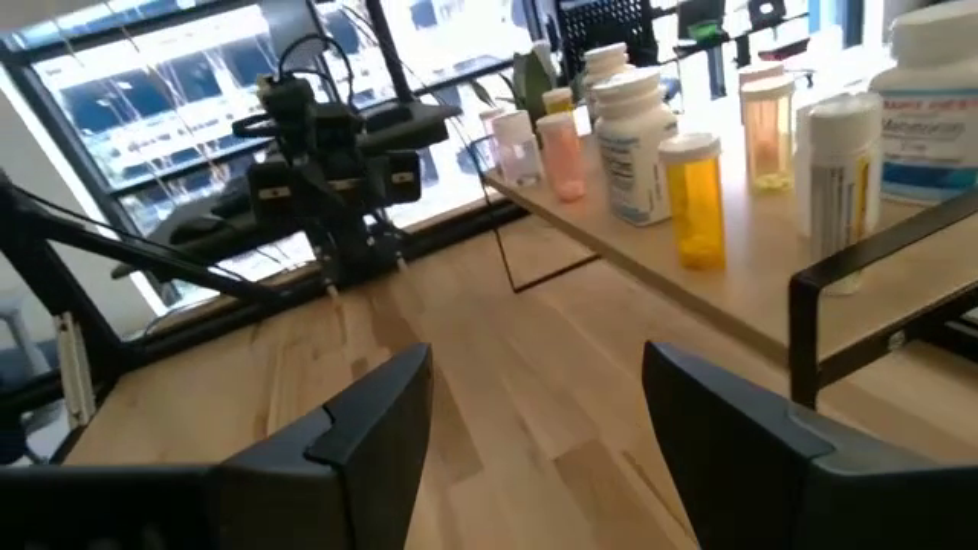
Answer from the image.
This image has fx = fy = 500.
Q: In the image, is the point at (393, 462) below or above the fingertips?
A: below
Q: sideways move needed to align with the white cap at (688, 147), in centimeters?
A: 7.1 cm to the right
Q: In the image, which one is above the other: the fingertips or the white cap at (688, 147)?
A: the white cap at (688, 147)
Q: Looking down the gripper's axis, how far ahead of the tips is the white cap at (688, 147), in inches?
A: 4.9 in
